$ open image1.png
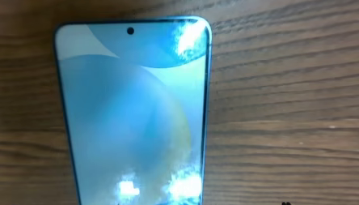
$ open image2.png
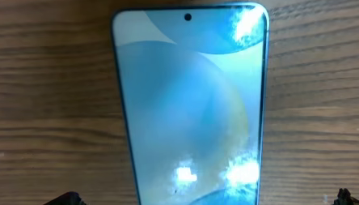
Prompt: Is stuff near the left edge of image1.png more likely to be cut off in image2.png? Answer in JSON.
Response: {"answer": "no"}

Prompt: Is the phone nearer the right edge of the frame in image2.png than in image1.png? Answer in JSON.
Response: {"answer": "yes"}

